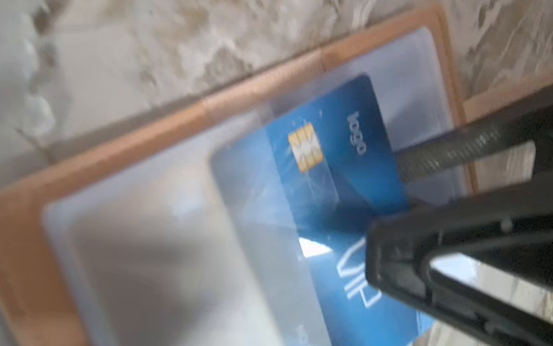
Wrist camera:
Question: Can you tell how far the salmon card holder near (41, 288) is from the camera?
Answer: 10.6 centimeters

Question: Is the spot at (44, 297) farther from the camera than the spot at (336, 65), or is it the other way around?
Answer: The spot at (336, 65)

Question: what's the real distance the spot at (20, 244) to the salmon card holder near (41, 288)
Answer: 1.1 centimeters

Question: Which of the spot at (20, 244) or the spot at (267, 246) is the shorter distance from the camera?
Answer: The spot at (20, 244)

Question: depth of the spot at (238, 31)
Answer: 12.6 centimeters

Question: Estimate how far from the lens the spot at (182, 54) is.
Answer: 11.8 centimeters

